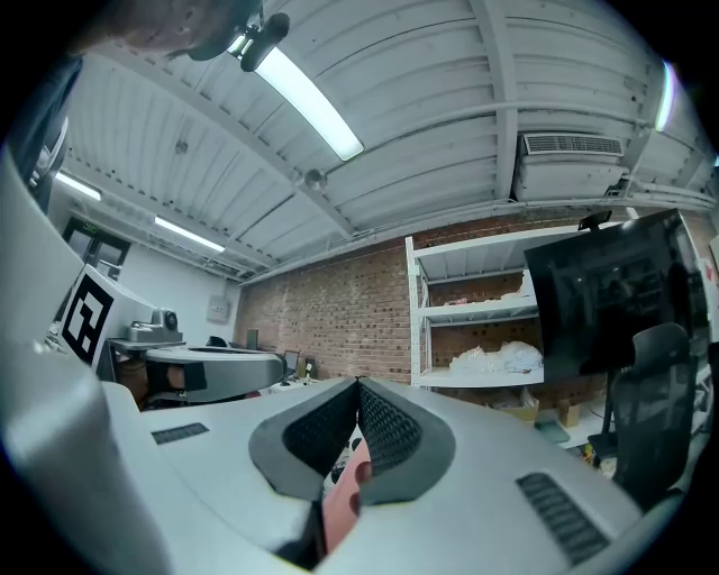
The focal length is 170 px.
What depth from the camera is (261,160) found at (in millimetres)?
1193

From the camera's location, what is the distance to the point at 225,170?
133.6 centimetres

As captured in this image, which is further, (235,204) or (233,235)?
(233,235)

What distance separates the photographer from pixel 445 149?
4.018 feet

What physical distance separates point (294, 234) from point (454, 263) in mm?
2319

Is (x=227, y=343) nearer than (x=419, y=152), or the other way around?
(x=419, y=152)

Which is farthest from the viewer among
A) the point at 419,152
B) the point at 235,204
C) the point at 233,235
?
the point at 233,235

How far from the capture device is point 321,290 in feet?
7.94

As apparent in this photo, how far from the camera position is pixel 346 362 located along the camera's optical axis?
6.231ft

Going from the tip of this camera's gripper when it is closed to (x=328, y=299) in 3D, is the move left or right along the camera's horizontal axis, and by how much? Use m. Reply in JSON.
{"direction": "left", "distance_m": 0.423}

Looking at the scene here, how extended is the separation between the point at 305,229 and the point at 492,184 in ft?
8.44

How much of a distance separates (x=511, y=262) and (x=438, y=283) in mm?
700

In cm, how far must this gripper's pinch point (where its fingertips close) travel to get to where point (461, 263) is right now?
139.7

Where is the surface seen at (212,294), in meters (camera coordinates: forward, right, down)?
(3.349, -3.556, 0.107)

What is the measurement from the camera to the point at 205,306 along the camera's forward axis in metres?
3.16

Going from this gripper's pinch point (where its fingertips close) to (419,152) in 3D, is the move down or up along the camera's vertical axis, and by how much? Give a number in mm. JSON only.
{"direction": "up", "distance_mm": 1362}

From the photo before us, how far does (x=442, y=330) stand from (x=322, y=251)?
1.91m

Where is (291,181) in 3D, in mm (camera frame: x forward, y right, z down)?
(1462, -685, -1095)

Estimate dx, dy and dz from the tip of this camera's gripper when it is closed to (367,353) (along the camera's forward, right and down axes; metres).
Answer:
(1.699, 0.097, 0.642)

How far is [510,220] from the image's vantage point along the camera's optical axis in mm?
1392

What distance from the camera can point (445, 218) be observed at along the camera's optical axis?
5.511 ft

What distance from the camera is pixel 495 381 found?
0.69 metres

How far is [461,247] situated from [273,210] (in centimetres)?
226.1

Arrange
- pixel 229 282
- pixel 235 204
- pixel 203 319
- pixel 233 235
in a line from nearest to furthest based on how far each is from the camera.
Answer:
pixel 235 204
pixel 233 235
pixel 203 319
pixel 229 282

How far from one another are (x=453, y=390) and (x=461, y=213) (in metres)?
1.75

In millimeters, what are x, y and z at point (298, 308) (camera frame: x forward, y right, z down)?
(2573, -969, 283)

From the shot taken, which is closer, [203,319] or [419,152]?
[419,152]
